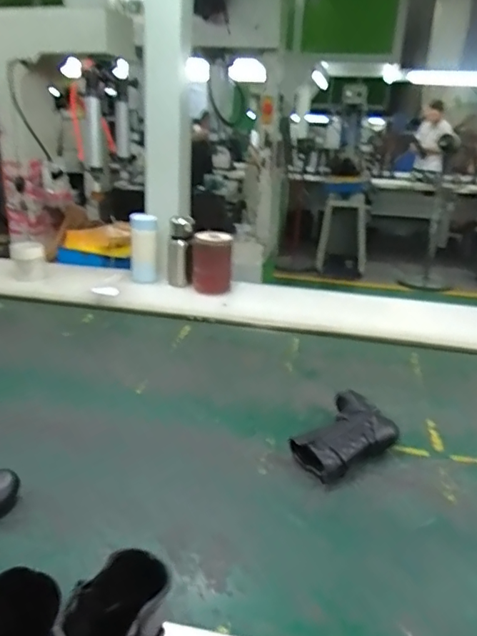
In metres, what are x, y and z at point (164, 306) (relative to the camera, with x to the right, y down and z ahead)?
(-0.198, -0.030, 1.373)

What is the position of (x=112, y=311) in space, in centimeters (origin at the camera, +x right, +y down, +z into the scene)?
(-33.8, -1.8, 137.0)

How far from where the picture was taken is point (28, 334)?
4.288ft

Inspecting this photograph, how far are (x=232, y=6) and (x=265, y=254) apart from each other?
986 mm

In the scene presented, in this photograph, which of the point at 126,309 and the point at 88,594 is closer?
the point at 88,594

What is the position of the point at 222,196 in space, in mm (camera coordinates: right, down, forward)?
(-67, -503, 2124)

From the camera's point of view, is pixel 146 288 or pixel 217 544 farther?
pixel 146 288

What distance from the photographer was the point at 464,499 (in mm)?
727

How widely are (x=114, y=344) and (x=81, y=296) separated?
0.21 metres

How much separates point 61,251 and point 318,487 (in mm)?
1259

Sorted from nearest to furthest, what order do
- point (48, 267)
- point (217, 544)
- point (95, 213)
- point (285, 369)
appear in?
point (217, 544)
point (285, 369)
point (48, 267)
point (95, 213)

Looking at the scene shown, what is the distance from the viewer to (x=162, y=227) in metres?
1.42

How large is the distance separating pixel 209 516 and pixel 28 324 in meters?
0.88

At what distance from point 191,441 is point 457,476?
41.9 centimetres

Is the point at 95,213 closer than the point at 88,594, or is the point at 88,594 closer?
the point at 88,594

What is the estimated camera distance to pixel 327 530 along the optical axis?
65.5 centimetres

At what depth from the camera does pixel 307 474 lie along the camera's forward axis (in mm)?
751

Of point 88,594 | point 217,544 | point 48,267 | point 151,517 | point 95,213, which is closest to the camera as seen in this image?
point 88,594

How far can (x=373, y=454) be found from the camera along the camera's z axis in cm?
80.5

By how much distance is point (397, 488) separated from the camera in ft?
2.43

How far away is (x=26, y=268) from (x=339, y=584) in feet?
4.21

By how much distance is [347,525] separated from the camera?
2.168 ft

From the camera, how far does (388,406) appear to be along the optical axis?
3.228 ft
